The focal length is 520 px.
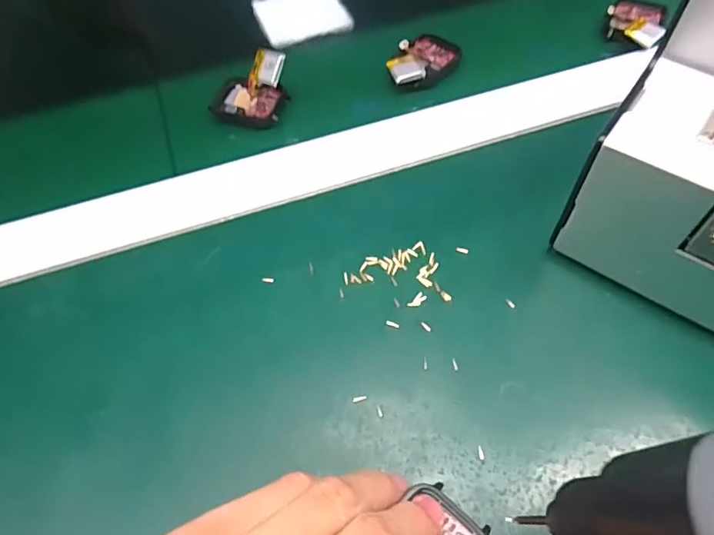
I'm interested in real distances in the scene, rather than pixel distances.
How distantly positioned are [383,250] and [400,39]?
0.170 meters

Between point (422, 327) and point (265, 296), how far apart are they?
0.260ft

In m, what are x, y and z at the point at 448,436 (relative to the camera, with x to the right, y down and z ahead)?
(0.038, 0.072, 0.219)

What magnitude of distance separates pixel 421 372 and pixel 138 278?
147 millimetres

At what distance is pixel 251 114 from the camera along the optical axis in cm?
32.7

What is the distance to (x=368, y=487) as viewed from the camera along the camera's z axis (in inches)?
6.77

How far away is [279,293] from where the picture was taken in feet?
0.848

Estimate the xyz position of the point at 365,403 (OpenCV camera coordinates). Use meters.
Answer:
(0.004, 0.060, 0.226)

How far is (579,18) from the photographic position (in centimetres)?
37.7

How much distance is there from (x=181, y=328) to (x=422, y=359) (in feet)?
0.376

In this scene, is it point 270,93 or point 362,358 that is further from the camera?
point 270,93

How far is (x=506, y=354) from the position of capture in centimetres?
23.5

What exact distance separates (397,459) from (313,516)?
69 millimetres

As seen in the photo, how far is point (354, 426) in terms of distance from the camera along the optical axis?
22.1cm

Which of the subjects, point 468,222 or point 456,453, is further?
point 468,222

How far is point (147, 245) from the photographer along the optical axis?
272mm

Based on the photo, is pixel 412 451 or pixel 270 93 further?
pixel 270 93

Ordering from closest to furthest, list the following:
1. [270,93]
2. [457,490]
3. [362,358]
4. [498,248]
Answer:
[457,490] → [362,358] → [498,248] → [270,93]

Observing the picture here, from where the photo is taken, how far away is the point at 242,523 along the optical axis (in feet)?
0.498

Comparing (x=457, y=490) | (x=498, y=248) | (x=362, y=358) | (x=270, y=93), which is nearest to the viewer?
(x=457, y=490)

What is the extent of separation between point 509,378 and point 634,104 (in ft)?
0.410

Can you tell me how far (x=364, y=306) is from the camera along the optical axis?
251 mm

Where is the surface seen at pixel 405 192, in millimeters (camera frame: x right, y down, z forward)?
(27, -42, 290)
